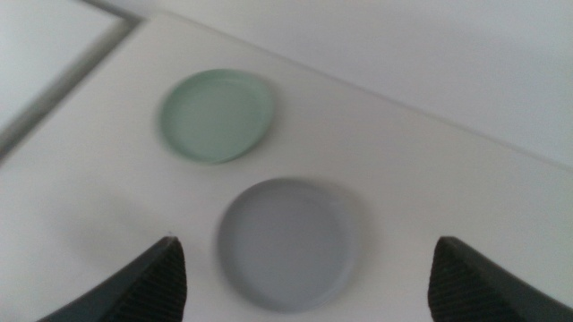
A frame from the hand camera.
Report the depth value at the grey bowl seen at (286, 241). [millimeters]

About 527 millimeters

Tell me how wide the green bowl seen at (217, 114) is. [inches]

About 7.5 inches

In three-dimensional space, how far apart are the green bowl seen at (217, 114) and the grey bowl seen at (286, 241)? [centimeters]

About 25.1 centimeters

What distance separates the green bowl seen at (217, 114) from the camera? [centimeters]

About 66.0 centimeters

